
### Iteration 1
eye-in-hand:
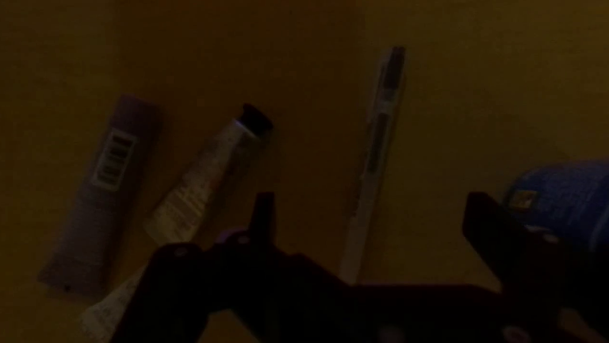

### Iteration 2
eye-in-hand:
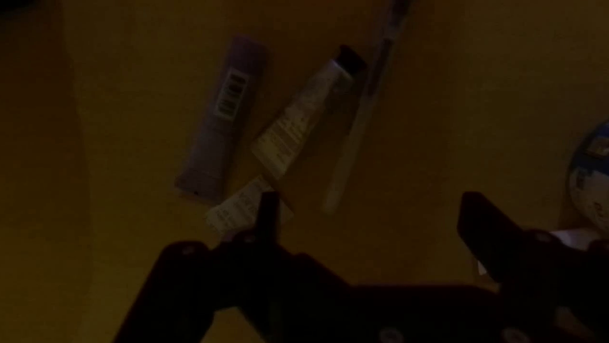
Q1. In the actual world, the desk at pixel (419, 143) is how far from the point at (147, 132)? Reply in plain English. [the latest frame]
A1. My estimate is 15.8 centimeters.

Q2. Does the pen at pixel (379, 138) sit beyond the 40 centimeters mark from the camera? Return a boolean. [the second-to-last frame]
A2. false

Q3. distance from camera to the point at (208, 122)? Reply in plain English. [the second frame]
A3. Maybe 18.9 centimeters.

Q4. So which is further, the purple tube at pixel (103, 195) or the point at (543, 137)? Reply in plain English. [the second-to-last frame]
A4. The point at (543, 137) is the more distant one.

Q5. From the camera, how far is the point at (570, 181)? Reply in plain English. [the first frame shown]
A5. 14.0 centimeters or so.

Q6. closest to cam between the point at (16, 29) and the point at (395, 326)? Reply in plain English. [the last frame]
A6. The closer one is the point at (395, 326).

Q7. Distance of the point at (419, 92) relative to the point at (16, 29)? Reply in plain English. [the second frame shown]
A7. Straight line: 22.4 centimeters.

